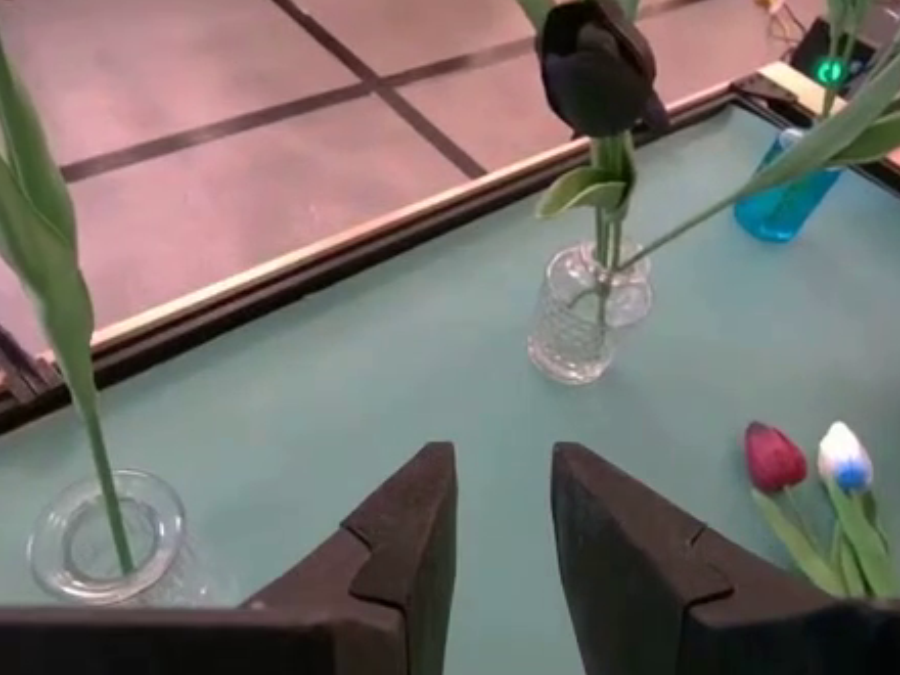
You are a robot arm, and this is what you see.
I'd like to know the width of the red tulip at (x=776, y=459). Tell me briefly.
Answer:
Maybe 1.4 inches.
If you measured from the camera, would the black tulip at (x=594, y=50) or the red tulip at (x=776, y=459) be closer? Answer in a sentence.
Answer:
The black tulip is nearer the lens.
